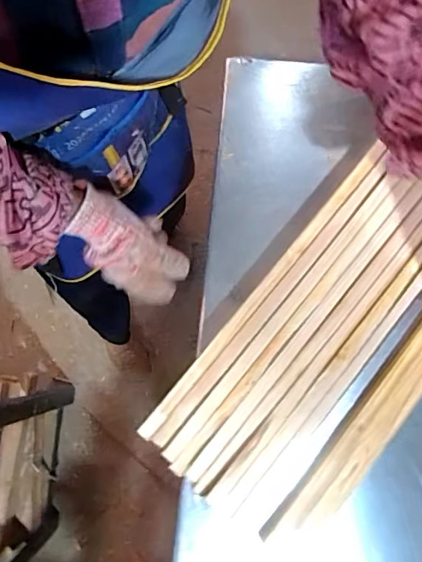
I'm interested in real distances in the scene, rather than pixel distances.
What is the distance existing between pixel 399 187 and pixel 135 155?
31.9cm

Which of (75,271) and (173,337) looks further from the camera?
(173,337)

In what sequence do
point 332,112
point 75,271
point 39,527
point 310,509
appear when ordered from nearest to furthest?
point 310,509 → point 332,112 → point 75,271 → point 39,527

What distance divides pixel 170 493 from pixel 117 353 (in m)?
0.37

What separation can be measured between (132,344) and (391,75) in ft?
3.29

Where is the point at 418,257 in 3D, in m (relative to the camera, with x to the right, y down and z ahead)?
(0.220, -0.027, 0.525)

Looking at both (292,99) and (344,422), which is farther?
(292,99)

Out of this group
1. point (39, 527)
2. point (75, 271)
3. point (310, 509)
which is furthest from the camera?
point (39, 527)

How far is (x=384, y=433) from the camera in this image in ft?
1.73

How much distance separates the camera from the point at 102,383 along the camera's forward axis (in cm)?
124.0

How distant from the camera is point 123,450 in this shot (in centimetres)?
122.7

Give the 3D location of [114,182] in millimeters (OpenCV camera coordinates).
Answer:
(-122, -125, 581)

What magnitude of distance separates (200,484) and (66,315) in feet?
2.84

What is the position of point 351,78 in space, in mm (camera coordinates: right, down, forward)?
(116, -169, 388)

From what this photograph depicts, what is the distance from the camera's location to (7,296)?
1264 mm

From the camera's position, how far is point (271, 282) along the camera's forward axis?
1.735 feet

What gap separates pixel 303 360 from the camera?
51.3 cm

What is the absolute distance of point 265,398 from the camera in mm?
506

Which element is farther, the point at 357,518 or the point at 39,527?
the point at 39,527

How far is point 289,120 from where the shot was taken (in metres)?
0.59

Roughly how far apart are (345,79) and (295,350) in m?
0.27

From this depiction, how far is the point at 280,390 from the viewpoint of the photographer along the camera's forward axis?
1.666ft

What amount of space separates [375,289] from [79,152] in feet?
1.15
